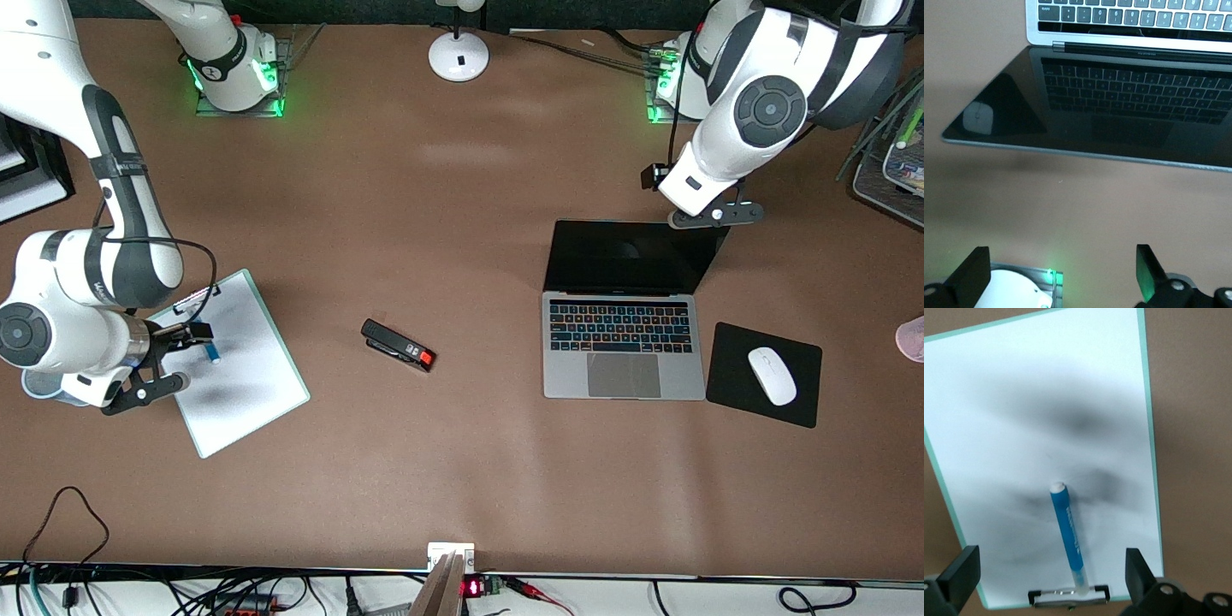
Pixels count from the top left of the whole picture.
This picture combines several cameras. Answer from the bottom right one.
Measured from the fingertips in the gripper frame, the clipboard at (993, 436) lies 64 millimetres left, 76 millimetres up and 86 millimetres forward.
